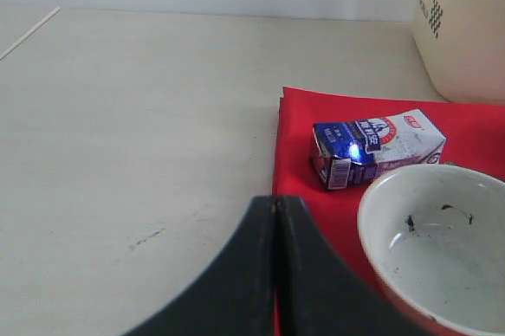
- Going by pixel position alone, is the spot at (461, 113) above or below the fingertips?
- above
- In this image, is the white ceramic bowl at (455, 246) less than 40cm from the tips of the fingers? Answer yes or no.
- yes
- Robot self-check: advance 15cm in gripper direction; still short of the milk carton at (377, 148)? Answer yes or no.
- yes
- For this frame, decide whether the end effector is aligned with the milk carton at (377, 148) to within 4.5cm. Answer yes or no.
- no
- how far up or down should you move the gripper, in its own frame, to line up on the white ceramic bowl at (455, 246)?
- 12.6cm down
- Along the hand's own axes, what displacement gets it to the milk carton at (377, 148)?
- 8.1cm right; 7.6cm down; 21.2cm forward
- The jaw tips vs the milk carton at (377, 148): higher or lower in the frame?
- lower
